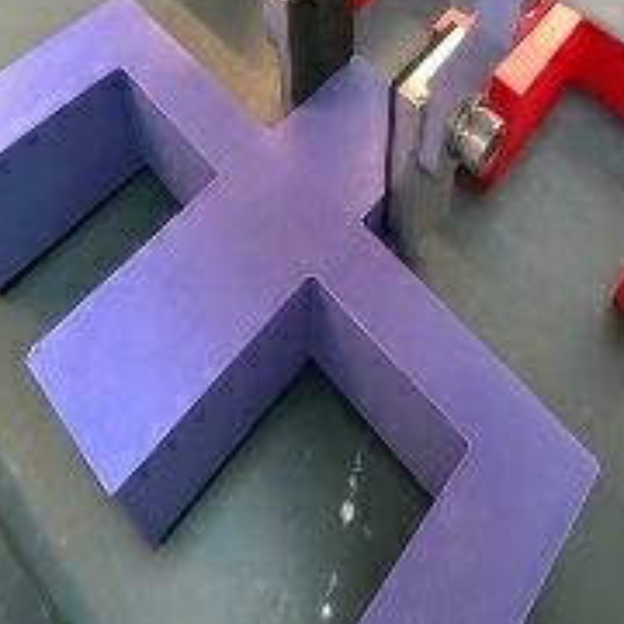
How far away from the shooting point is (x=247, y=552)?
12.9cm

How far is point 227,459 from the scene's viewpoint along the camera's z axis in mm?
137

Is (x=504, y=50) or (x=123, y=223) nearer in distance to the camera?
(x=504, y=50)

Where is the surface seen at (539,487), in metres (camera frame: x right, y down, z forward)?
(0.046, 0.026, 0.107)

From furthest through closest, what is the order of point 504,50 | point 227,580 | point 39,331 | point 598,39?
point 598,39 → point 39,331 → point 227,580 → point 504,50

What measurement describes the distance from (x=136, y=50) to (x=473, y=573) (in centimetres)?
13.9

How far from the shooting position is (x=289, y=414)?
141 millimetres

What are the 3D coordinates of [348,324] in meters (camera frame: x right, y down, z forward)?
(0.009, 0.002, 0.127)

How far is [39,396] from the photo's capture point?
0.144 meters

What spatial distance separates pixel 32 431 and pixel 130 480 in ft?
0.148

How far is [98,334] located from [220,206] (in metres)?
0.037

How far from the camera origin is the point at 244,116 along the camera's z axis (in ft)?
0.491

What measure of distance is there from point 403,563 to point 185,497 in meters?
0.056

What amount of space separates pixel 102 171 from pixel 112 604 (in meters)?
0.095

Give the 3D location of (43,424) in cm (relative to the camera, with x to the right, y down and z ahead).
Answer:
(-6.8, 2.1, 14.1)

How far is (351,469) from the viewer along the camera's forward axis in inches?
5.34

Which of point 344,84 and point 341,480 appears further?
point 344,84

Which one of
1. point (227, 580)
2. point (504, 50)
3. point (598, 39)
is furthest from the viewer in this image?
point (598, 39)

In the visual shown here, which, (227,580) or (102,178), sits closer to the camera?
(227,580)

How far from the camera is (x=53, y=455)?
13.8 cm

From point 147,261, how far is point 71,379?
0.026m

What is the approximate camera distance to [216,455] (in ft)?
0.442

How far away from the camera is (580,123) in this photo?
17.8 centimetres
